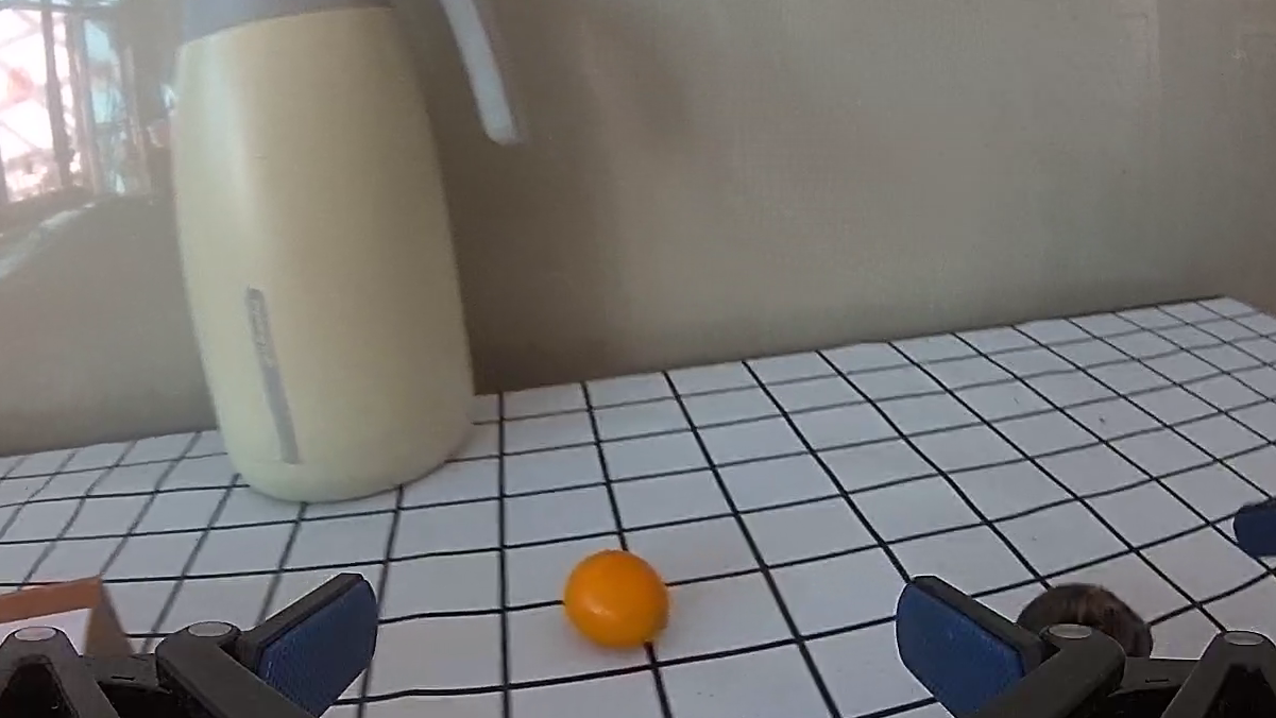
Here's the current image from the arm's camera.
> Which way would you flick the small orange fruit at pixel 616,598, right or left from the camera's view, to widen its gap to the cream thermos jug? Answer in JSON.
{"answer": "right"}
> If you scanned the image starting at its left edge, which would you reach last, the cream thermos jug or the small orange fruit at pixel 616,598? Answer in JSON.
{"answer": "the small orange fruit"}
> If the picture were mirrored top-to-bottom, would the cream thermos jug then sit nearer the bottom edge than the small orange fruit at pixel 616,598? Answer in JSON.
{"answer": "yes"}
